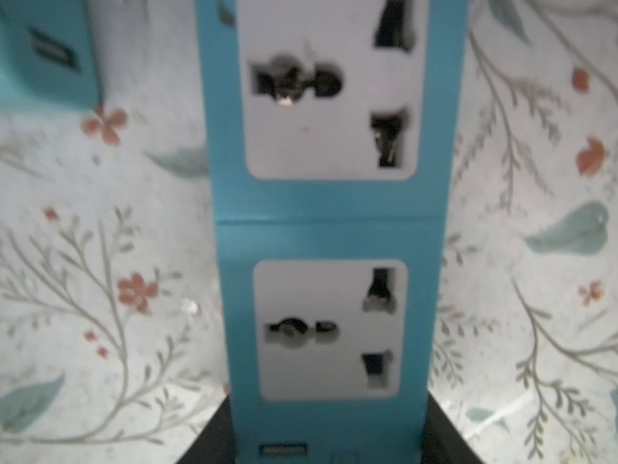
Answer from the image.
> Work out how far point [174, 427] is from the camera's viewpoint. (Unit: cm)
10.3
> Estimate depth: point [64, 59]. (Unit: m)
0.065
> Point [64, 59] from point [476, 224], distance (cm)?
12.3
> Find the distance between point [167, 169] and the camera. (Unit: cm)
8.2
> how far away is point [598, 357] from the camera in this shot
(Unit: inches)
4.0
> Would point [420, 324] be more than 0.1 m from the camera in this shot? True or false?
False.
